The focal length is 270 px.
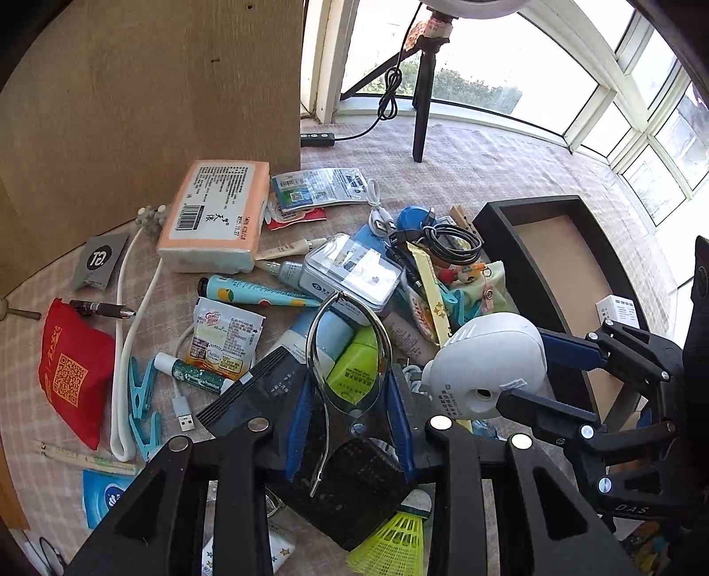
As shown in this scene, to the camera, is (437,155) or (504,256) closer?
(504,256)

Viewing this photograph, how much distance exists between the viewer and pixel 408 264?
9.24 inches

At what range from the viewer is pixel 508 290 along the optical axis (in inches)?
11.38

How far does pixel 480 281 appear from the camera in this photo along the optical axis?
24.0 centimetres

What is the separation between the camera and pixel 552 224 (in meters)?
0.37

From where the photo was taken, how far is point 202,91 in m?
0.16

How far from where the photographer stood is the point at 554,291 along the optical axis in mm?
304

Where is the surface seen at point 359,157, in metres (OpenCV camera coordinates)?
(0.011, -0.185, 0.328)

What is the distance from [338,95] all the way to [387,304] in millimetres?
307

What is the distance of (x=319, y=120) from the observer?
1.124 ft

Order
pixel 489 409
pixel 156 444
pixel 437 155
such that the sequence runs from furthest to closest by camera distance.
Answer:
pixel 437 155 > pixel 156 444 > pixel 489 409

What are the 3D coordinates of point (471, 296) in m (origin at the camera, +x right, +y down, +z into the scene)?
(0.111, -0.001, 0.236)

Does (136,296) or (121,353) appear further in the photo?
(136,296)

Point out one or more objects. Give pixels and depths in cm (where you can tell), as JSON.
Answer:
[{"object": "metal tin", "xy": [349, 275], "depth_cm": 20.7}, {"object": "white box", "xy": [618, 310]}, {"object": "orange tissue pack", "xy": [217, 217], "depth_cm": 19.7}, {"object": "metal spring hand grip", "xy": [349, 354], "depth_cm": 19.1}, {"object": "red pouch", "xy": [71, 367]}]

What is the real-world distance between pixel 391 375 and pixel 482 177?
0.40m

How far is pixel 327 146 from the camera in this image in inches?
12.78

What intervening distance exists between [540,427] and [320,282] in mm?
171

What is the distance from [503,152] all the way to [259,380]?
57.4 centimetres
